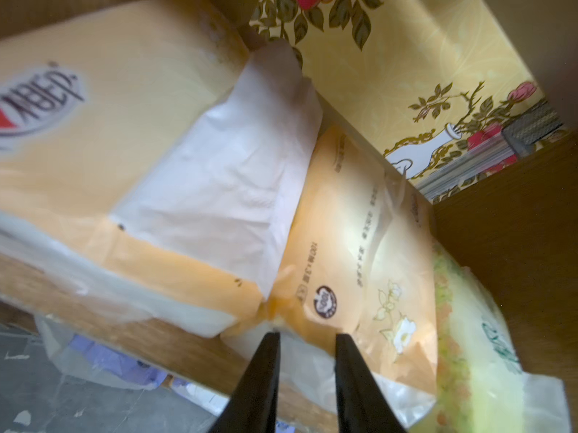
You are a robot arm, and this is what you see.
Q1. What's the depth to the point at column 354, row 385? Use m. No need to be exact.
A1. 0.07 metres.

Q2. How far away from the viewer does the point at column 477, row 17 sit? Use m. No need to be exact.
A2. 0.36 metres.

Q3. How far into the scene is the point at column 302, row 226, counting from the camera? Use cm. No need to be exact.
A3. 10 centimetres.

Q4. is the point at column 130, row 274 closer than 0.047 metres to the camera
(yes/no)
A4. No.

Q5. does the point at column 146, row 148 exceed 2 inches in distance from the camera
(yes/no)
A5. Yes.

